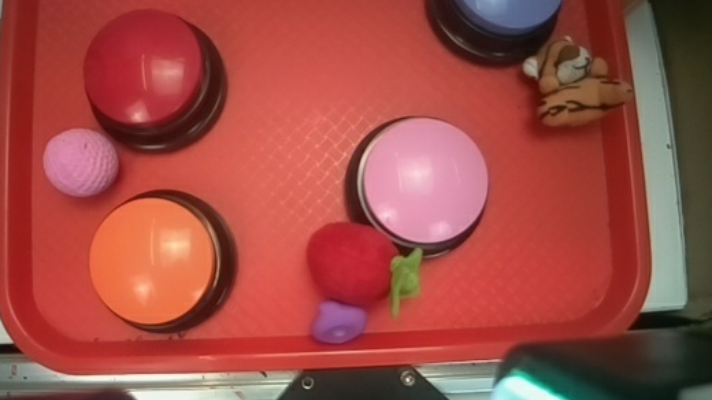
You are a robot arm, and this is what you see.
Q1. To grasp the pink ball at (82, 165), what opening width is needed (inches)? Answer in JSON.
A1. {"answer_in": 1.6}

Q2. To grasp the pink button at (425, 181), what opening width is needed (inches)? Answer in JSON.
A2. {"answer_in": 3.0}

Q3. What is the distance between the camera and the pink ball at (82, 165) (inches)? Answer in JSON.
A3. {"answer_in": 9.7}

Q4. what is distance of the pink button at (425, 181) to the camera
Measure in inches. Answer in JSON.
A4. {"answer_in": 9.8}

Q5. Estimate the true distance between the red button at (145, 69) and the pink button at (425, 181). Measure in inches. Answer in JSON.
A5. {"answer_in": 6.6}

